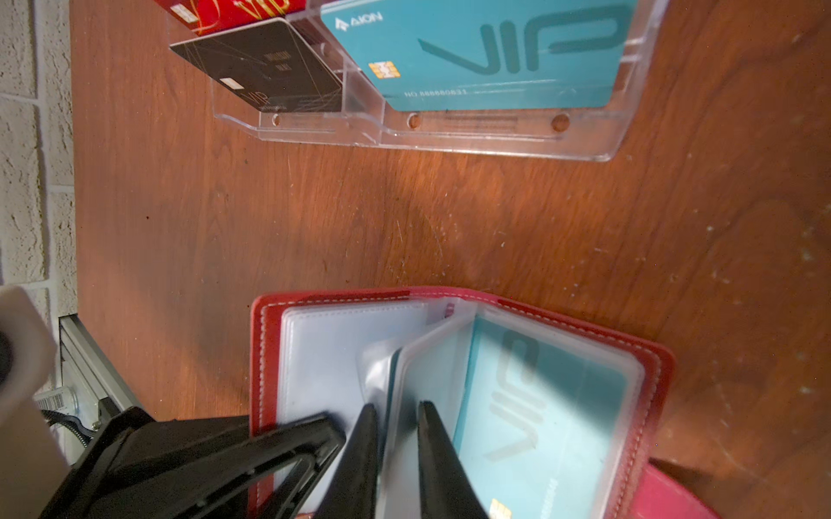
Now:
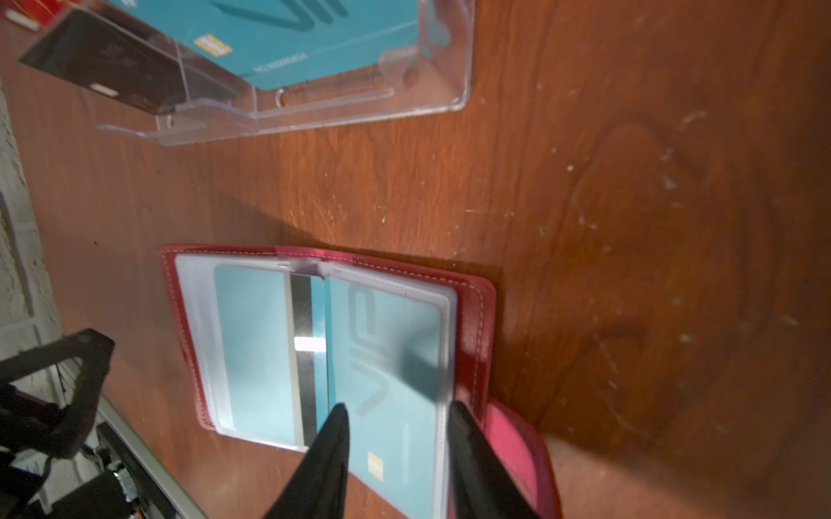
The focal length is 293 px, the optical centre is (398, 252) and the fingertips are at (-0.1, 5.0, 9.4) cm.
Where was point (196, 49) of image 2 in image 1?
[365, 69]
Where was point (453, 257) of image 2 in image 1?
[572, 288]
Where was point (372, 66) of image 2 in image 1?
[521, 110]
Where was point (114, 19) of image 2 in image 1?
[303, 32]
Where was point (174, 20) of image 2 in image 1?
[371, 48]
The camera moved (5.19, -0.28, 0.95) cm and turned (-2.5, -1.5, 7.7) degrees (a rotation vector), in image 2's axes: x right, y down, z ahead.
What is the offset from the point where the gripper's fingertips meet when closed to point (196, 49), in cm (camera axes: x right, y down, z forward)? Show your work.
Same point in image 1: (365, 69)
Lens distortion: small
Without the rotation = (365, 69) rotated by (2.5, 1.5, -7.7) degrees = (346, 57)
Disparity in x = 346 - 196 = 150 px
Pixels from centre = 346 - 398 = -52 px
Depth = (focal length * move right - pixels from centre * move ahead) / disparity = (293 * 5.19 - (-52) * 0.95) / 150 = (1520.67 - (-49.4)) / 150 = 1570.07 / 150 = 10.5 cm
Right of the camera: about -7.2 cm
Down from the camera: about -6.9 cm
Offset = (right, down, depth) - fingertips = (-7.2, -6.9, 10.5) - (-0.1, 5.0, 9.4) = (-7.1, -11.9, 1.1) cm
Would the fingertips close on that exact spot? no
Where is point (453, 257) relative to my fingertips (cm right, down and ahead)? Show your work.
Same point in image 1: (572, 288)
Lens distortion: small
Without the rotation = (572, 288) rotated by (2.5, 1.5, -7.7) degrees = (584, 251)
Disparity in x = 584 - 453 = 131 px
Pixels from centre = 584 - 398 = 186 px
Depth = (focal length * move right - pixels from centre * move ahead) / disparity = (293 * 5.19 - 186 * 0.95) / 131 = (1520.67 - 176.7) / 131 = 1343.97 / 131 = 10.3 cm
Right of the camera = (x - centre x) * depth / focal length = (453 - 398) * 10.3 / 293 = 1.9 cm
Down from the camera = (y - centre y) * depth / focal length = (257 - 252) * 10.3 / 293 = 0.2 cm
Offset = (right, down, depth) - fingertips = (1.9, 0.2, 10.3) - (-0.1, 5.0, 9.4) = (2.0, -4.8, 0.9) cm
Would the fingertips close on that exact spot? no
